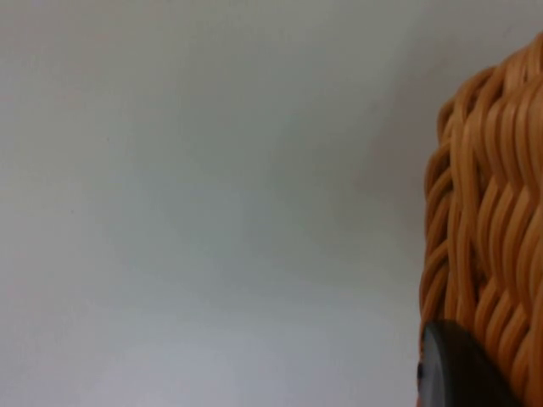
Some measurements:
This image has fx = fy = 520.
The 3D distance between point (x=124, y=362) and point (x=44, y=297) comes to 1.9 inches.
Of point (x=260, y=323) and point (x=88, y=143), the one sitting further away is point (x=260, y=323).
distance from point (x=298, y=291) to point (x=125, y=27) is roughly 6.3 inches
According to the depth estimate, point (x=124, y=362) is 9.9 inches from the camera.
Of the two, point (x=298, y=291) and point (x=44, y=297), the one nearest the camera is point (x=44, y=297).
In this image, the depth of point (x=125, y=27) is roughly 9.6 inches.
